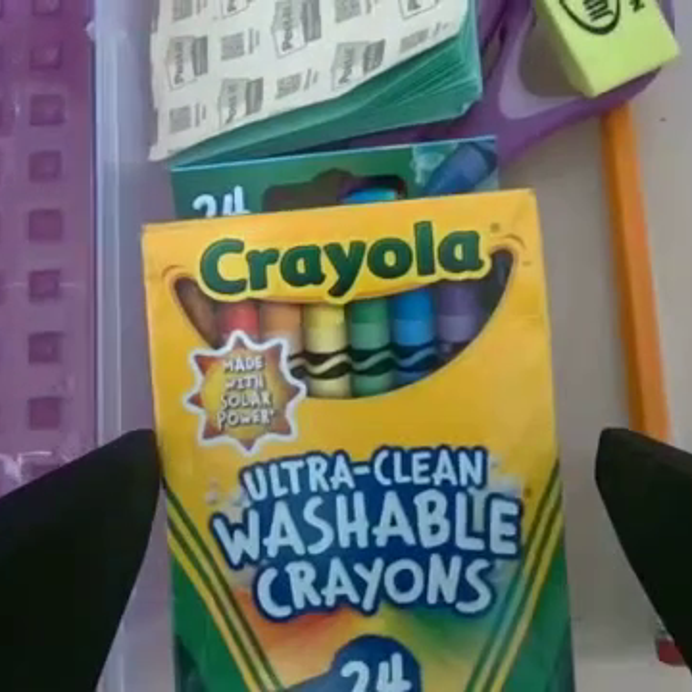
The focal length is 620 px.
how much left or right till im lined up with the tiny yellow block
Answer in inches. Tell me briefly. Answer: Probably 1.9 inches to the right.
How should the TCP move, along its own three axes, to reach the yellow-green crayon box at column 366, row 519 (inches)? Reply in plain English. Answer: Roughly 0.1 inches to the left, 0.3 inches down and 0.3 inches back.
distance from camera to the tiny yellow block (inches)? Tell me briefly. Answer: Roughly 4.8 inches from the viewpoint.
